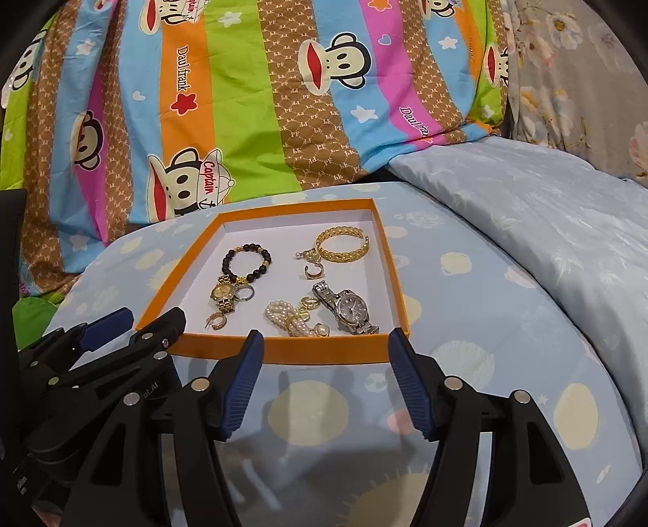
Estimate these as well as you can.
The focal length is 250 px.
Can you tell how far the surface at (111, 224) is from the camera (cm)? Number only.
44.9
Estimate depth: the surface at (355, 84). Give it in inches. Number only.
19.6
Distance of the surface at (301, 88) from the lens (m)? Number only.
0.479
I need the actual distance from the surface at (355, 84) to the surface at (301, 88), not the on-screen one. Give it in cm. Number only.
13.7
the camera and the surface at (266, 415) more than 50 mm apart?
Yes.
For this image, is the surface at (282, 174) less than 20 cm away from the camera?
No.
